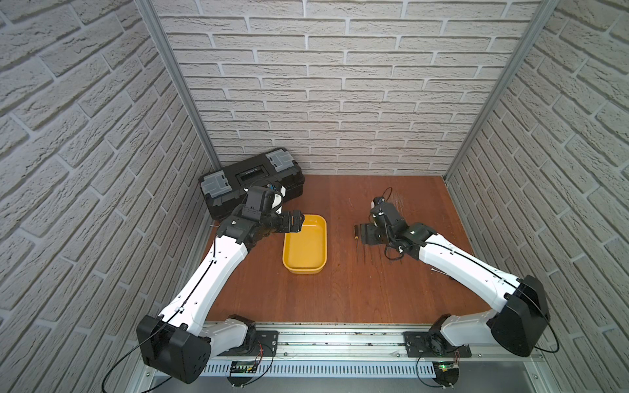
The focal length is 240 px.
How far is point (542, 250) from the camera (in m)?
0.727
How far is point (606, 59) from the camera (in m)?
0.562
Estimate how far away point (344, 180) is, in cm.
122.3
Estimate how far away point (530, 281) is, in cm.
43.7
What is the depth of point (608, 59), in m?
0.557
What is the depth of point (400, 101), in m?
0.962
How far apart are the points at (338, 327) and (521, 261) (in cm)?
66.2
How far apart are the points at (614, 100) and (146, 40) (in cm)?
125.9
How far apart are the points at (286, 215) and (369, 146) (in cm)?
64.0
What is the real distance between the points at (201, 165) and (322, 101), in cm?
61.2
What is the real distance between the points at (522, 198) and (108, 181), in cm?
123.4
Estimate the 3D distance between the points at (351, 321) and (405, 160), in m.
0.791
